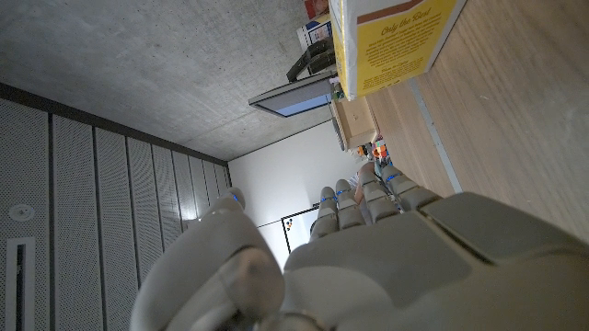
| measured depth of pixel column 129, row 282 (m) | 1.25 |
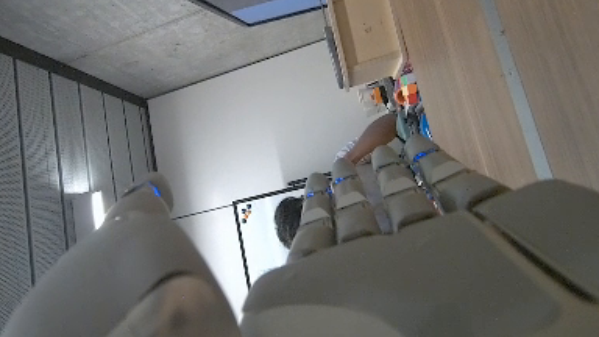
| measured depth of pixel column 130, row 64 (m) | 1.97 |
